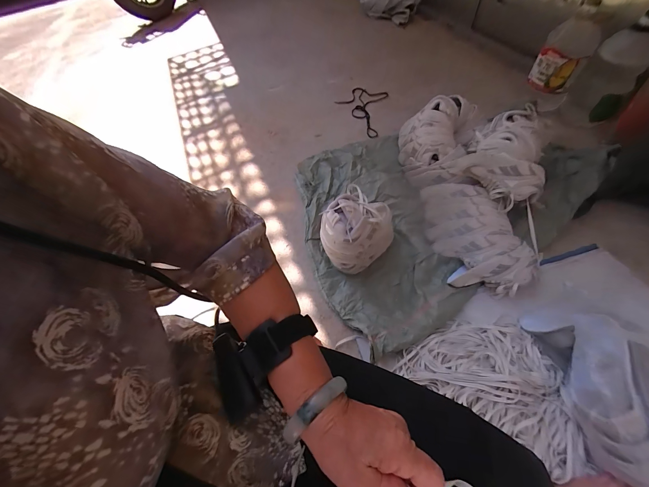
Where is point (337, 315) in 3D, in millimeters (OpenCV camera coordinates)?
(34, 192, 757)

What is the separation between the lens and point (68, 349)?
0.141m

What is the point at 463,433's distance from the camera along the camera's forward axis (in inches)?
13.46

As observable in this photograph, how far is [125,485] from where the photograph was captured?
149mm

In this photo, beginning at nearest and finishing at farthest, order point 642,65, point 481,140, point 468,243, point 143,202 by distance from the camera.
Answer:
point 143,202, point 468,243, point 481,140, point 642,65

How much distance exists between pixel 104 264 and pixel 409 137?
0.988 m

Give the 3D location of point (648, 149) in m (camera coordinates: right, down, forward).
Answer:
(0.906, -0.262, 0.792)

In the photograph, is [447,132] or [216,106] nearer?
[447,132]

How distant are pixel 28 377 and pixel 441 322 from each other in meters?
0.726

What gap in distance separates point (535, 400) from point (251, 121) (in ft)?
4.660

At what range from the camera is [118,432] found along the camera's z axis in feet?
0.492

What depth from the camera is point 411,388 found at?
14.19 inches

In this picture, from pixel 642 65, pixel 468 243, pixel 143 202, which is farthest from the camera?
pixel 642 65

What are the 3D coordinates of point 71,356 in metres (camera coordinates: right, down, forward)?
(-0.126, 0.056, 0.141)

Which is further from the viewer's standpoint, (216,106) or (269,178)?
(216,106)

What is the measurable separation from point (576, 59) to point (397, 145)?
675 millimetres

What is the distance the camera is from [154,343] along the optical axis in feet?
0.611

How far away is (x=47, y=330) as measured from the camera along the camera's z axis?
0.135m

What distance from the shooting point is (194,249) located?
239mm

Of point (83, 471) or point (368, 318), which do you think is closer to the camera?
point (83, 471)

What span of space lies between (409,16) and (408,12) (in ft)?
0.214

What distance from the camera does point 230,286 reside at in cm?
25.2

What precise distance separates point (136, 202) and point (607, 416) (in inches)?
28.64
